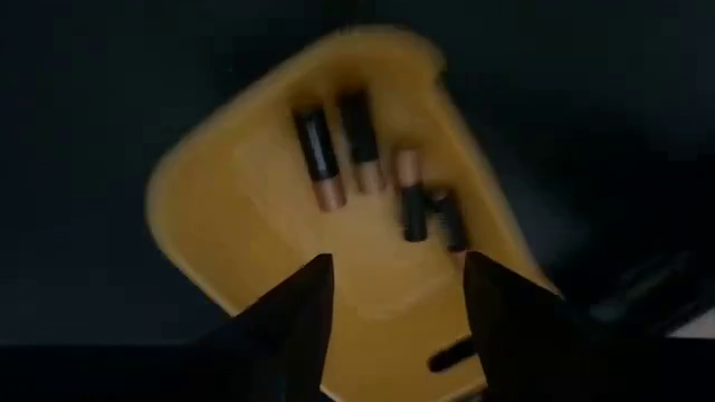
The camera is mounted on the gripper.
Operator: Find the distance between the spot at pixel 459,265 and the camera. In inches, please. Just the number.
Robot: 7.9
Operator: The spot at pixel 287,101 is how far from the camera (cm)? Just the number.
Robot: 15.2
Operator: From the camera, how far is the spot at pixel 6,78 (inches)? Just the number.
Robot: 5.9
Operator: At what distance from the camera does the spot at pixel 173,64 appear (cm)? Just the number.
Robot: 15.3
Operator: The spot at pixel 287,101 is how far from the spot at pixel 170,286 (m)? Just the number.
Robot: 0.131
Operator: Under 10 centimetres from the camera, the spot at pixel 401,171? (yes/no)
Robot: no
